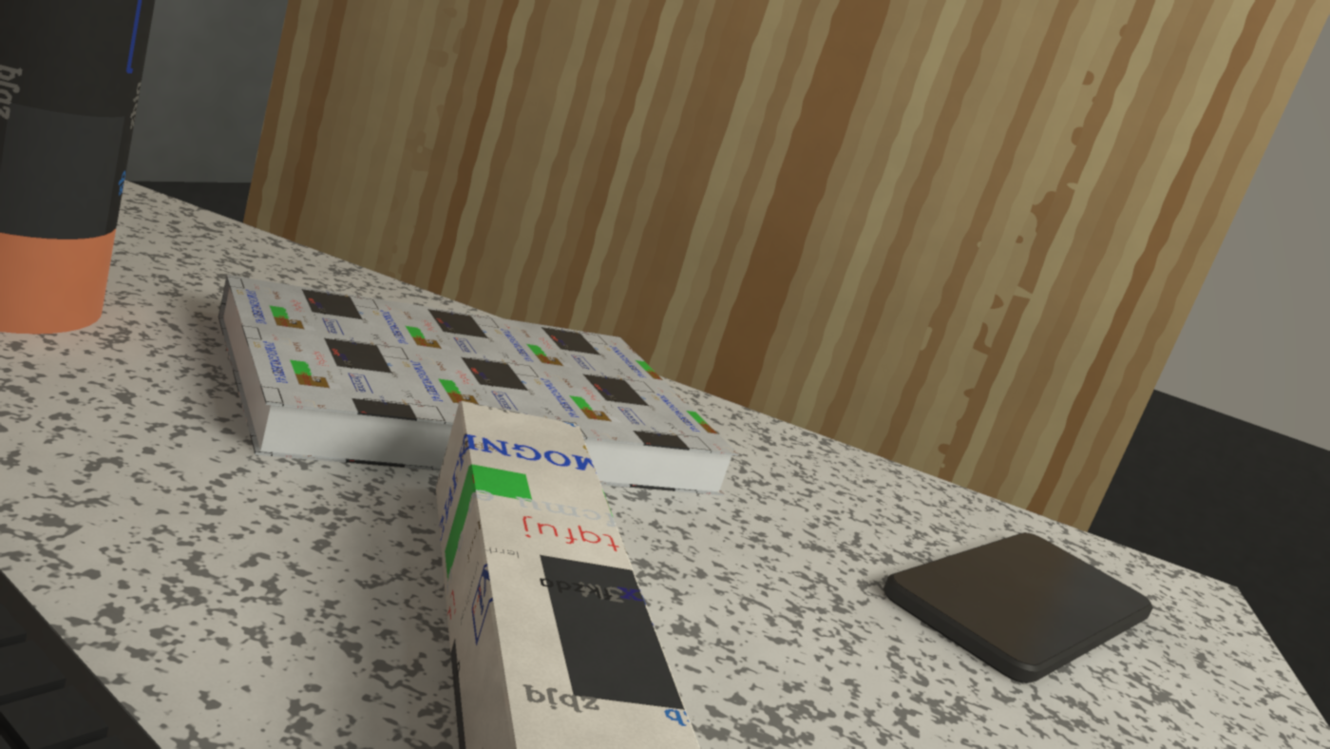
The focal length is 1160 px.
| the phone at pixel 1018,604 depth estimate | 19.2 in |
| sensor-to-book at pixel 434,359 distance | 20.0 in |
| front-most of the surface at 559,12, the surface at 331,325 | the surface at 331,325 |
